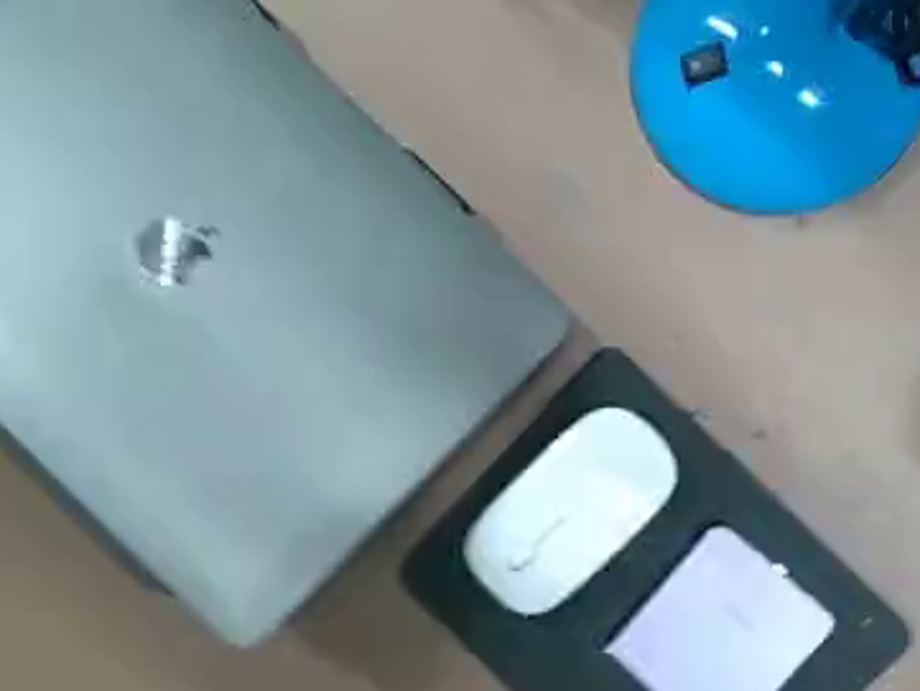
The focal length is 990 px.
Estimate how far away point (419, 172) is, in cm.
46.1
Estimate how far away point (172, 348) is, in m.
0.434
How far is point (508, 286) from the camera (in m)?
0.459
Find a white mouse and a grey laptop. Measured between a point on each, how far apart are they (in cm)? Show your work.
White mouse: at (607, 472), depth: about 46.1 cm
Grey laptop: at (98, 192), depth: about 43.9 cm
Offset across the image: about 26.1 cm
Depth offset = 46.1 - 43.9 = 2.2 cm
Total distance = sqrt(offset across the image^2 + depth offset^2) = sqrt(26.1^2 + 2.2^2) = 26.2 cm
